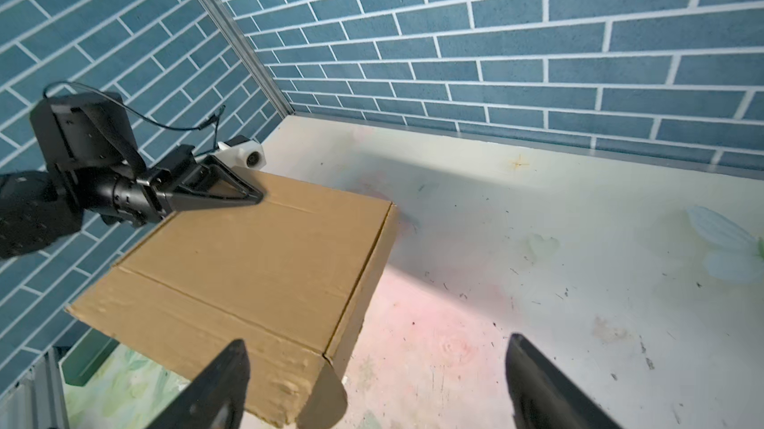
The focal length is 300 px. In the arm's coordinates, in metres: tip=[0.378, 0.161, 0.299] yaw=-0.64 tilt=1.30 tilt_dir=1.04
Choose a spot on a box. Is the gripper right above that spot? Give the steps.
Box: pixel (261, 270)
Where the gripper would land: below the image
Offset right in the image ~ -0.125 m
Offset up in the image ~ 0.098 m
Image right, in the arm's axes = (cos(yaw), sin(yaw)) = (cos(-0.64), sin(-0.64)) = (0.802, -0.597)
Image up, in the arm's axes = (-sin(yaw), cos(yaw)) = (0.597, 0.802)
Move = offset right * image right + offset up * image up = -0.125 * (0.802, -0.597) + 0.098 * (0.597, 0.802) = (-0.042, 0.153) m
Goal = tip + move = (0.378, 0.161) + (-0.042, 0.153) = (0.336, 0.314) m
Distance to move = sqrt((-0.042)**2 + 0.153**2) = 0.159 m
Lined up (within 0.02 m)? 0.159 >= 0.02, so no
